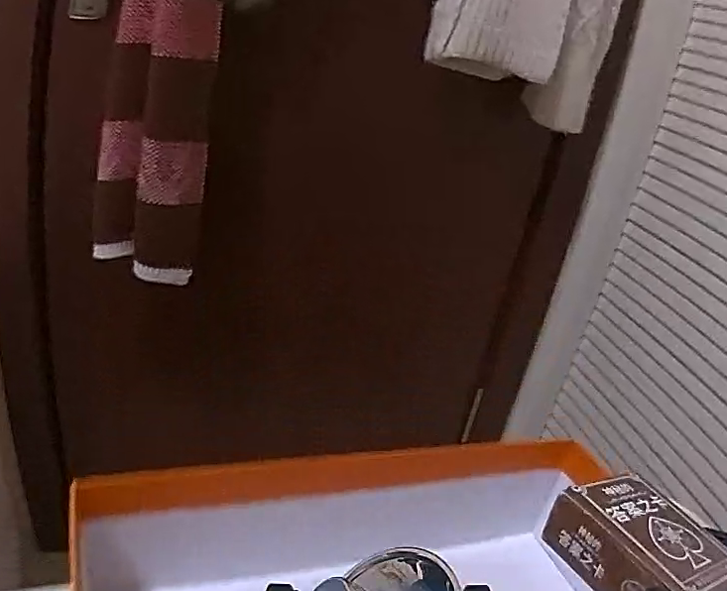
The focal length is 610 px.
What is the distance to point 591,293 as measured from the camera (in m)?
0.882

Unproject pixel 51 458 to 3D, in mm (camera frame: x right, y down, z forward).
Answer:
(-461, 216, 790)

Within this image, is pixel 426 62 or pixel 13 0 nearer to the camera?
pixel 13 0

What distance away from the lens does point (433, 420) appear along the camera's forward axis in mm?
986

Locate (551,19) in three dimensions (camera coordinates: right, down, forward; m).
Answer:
(0.207, -0.328, 0.629)

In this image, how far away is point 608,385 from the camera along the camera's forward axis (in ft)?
2.719

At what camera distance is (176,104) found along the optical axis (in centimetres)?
56.8

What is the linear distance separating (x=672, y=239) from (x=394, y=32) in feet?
1.437

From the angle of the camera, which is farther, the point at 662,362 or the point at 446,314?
the point at 446,314

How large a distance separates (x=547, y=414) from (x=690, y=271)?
1.201ft

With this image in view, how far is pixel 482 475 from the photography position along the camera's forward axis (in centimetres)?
27.6

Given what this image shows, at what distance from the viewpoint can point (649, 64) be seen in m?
0.759

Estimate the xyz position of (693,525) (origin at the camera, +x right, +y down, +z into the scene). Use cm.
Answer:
(9.8, 6.3, 15.2)

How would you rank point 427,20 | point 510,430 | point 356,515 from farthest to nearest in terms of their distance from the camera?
point 510,430, point 427,20, point 356,515

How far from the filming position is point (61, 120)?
2.071 feet

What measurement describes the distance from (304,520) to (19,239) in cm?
59.1

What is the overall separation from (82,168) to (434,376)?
23.53 inches

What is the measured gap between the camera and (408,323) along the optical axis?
88.9cm

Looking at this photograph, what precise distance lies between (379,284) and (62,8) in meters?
0.550

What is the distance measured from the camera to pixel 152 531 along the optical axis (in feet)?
0.714

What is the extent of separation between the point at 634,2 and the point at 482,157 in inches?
12.93

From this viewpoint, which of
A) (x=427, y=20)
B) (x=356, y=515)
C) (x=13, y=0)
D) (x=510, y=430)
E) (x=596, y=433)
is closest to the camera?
(x=356, y=515)

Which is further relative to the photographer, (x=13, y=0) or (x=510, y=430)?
(x=510, y=430)
